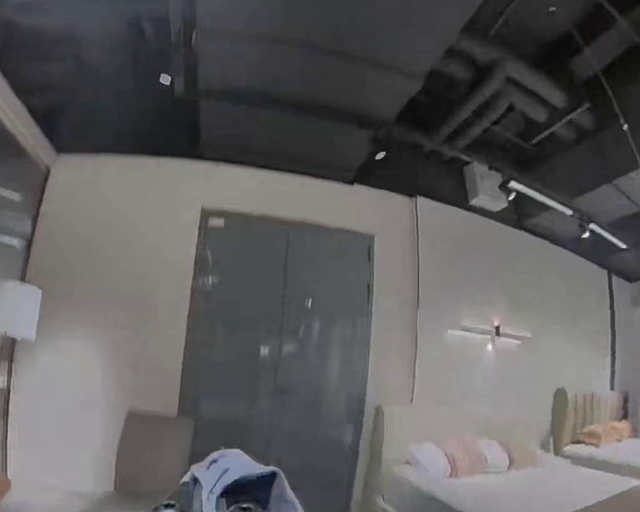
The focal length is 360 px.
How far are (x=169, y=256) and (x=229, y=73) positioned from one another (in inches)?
55.38

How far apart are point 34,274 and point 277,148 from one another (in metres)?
2.168

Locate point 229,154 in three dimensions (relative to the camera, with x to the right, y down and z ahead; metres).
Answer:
(-0.702, -0.859, 2.837)

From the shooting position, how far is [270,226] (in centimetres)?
286.7

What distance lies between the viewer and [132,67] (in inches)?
111.28

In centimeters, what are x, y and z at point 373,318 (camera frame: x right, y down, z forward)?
(45.0, 49.5, 292.2)

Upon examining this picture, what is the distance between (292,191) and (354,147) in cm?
65.3

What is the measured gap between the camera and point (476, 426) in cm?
268.5

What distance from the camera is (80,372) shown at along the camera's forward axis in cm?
203.3

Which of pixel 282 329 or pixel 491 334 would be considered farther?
pixel 491 334

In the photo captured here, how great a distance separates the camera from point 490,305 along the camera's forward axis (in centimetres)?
334.2

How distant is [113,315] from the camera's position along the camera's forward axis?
7.409 ft

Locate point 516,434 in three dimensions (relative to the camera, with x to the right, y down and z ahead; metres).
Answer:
(1.895, 1.450, 2.736)

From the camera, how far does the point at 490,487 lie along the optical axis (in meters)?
1.848

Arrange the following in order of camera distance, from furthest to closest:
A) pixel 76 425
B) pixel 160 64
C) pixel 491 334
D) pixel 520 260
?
pixel 520 260 → pixel 491 334 → pixel 160 64 → pixel 76 425

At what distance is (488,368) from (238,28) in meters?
3.313

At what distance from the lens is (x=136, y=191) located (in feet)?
8.574

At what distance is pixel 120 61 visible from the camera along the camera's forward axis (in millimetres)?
2738

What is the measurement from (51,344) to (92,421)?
0.669 m

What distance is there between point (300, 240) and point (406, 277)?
98.6cm

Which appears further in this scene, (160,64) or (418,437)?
(160,64)

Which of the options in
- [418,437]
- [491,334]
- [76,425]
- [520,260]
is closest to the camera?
[76,425]
